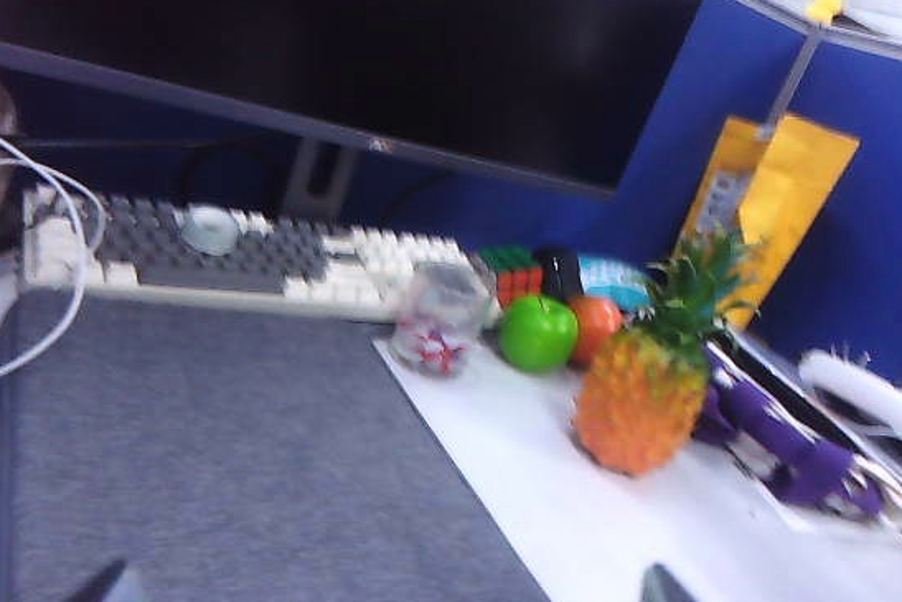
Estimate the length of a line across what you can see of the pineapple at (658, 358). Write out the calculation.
Real size ≈ 21.6 cm
Edge pixels: (610, 466), (716, 231)
Apparent size = √((716 − 610)² + (466 − 231)²) = 258 px
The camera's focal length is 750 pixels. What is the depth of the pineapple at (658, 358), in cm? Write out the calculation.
Distance from the camera = focal length × real size ÷ apparent size = 750 × 21.6 ÷ 258 = 62.8 cm
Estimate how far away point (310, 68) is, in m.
0.611
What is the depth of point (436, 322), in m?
0.659
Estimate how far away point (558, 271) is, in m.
0.853
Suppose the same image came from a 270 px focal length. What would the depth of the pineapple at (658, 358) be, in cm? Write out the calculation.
Distance from the camera = focal length × real size ÷ apparent size = 270 × 21.6 ÷ 258 = 22.6 cm
